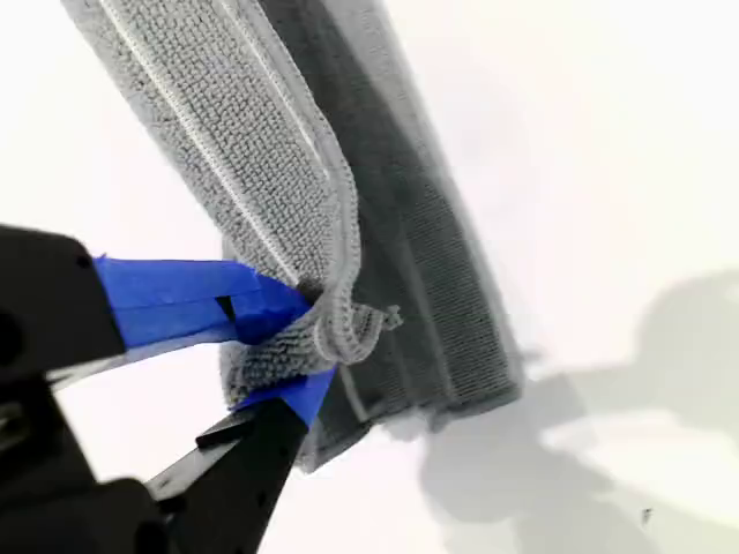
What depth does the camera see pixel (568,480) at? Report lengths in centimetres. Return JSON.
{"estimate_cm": 17.6}
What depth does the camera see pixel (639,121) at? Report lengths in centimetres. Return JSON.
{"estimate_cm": 16.3}
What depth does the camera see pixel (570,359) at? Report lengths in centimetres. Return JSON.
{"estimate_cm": 17.3}
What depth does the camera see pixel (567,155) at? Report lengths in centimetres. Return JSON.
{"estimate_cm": 17.5}
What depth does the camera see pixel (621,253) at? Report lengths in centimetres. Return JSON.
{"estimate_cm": 16.6}
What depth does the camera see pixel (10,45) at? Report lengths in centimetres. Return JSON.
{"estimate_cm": 27.1}
